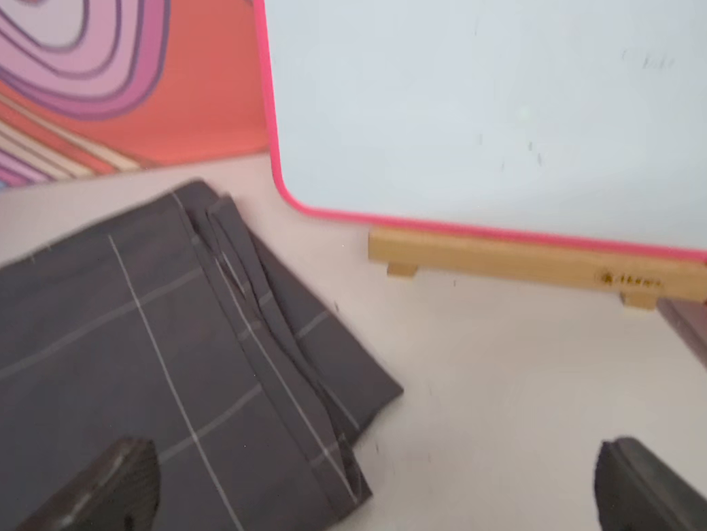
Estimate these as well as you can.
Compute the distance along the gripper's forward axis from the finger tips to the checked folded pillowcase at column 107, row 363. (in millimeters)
Roughly 134 millimeters
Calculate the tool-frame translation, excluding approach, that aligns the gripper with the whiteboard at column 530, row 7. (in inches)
Right by 2.6 inches; up by 2.7 inches
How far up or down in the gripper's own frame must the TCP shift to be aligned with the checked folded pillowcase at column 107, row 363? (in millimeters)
Down by 107 millimeters
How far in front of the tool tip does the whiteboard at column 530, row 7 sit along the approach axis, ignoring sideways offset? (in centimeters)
Roughly 17.4 centimeters
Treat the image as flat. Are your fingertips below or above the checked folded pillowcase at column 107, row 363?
Below
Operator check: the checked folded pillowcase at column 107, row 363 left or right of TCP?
Left
